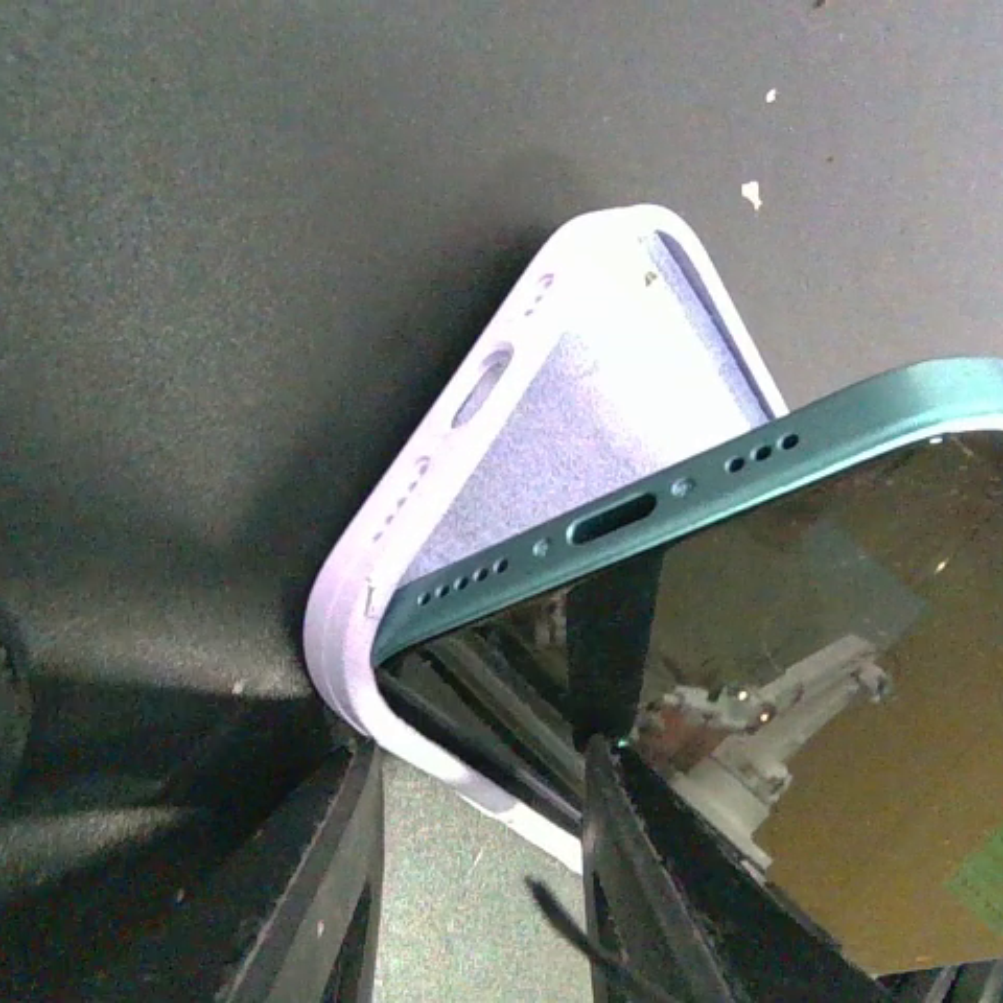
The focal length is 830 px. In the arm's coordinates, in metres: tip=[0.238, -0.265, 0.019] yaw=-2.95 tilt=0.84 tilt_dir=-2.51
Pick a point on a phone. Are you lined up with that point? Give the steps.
Phone: at (843, 621)
Where the gripper would land if it went straight down: (458, 781)
Offset right in the picture ≈ 0.020 m
Offset up in the picture ≈ 0.023 m
Picture right, in the arm's axes = (cos(yaw), sin(yaw)) = (cos(-2.95), sin(-2.95)) = (-0.982, -0.190)
Picture up, in the arm's axes = (-sin(yaw), cos(yaw)) = (0.190, -0.982)
Move = offset right × picture right + offset up × picture up = 0.020 × (-0.982, -0.190) + 0.023 × (0.190, -0.982) = (-0.015, -0.026) m
New position = tip + move = (0.238, -0.265) + (-0.015, -0.026) = (0.223, -0.291) m
Distance to move = √((-0.015)² + (-0.026)²) = 0.030 m
Lined up (within 0.02 m)? 0.030 ≥ 0.02, so no
